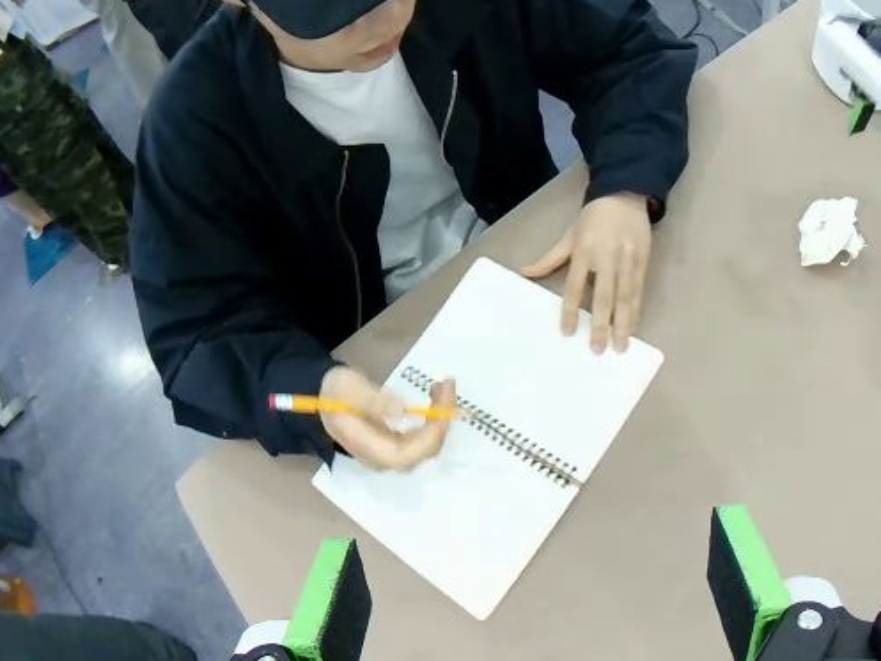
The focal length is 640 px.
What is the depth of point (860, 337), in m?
0.535
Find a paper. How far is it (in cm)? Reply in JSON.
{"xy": [826, 229], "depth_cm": 57.2}
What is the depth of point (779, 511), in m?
0.494
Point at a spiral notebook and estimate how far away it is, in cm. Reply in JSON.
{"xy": [468, 518], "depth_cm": 54.6}
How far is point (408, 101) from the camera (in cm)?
61.8
